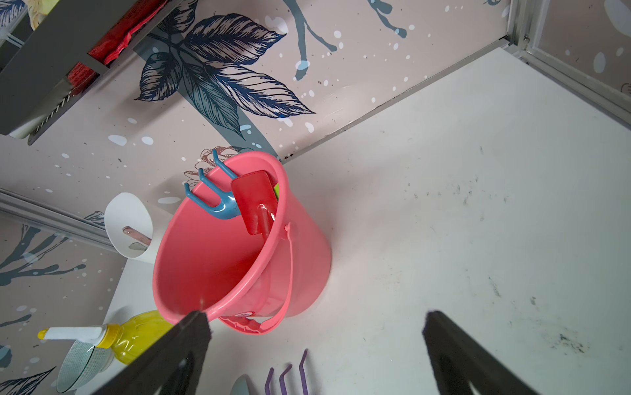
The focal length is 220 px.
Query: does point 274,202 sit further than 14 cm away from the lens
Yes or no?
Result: Yes
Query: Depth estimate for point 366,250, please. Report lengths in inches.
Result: Maybe 14.0 in.
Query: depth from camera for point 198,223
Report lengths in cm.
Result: 34.9 cm.
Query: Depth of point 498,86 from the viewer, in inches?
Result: Point 498,86 sits about 15.3 in away.
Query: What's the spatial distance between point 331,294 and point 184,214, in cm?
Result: Just about 25.5 cm.
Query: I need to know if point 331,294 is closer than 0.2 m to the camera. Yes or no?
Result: No
